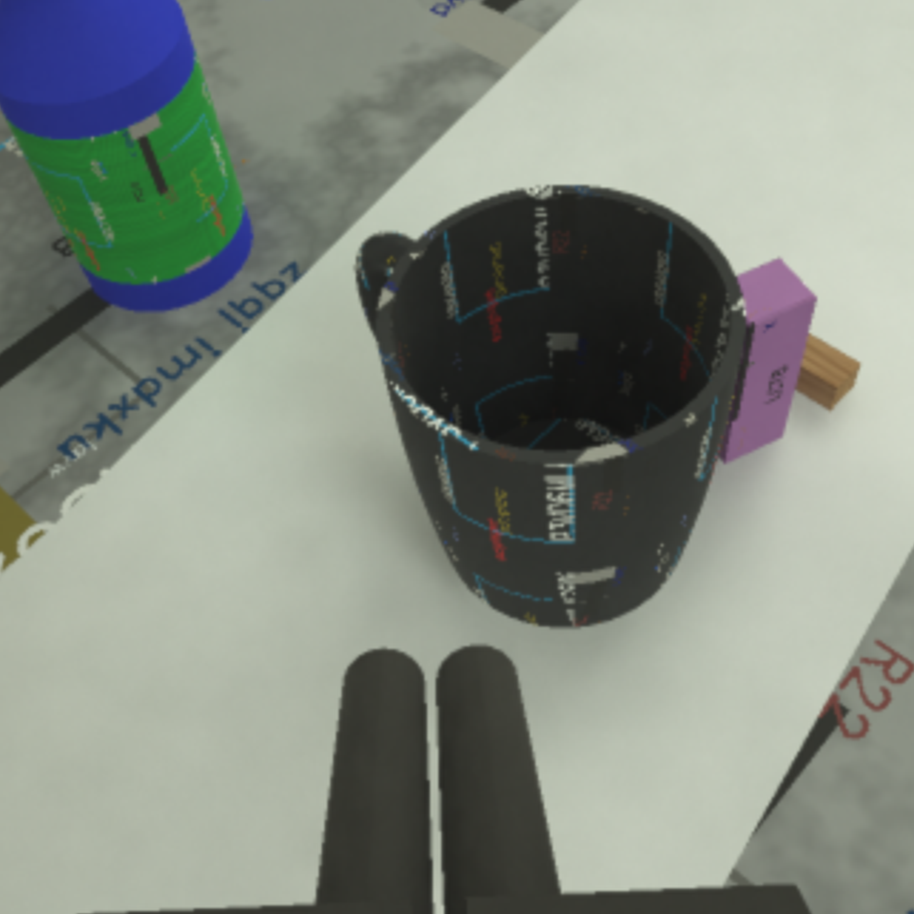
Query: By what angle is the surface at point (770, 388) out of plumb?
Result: 0°.
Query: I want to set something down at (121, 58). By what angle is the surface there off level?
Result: 54°.
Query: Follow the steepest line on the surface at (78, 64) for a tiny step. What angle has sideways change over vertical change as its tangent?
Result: 36°.
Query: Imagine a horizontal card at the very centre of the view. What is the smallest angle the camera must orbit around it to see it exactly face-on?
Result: 35°.
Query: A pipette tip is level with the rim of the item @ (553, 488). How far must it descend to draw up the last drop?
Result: 0.090 m.
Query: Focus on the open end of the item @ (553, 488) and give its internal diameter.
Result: 0.080 m.
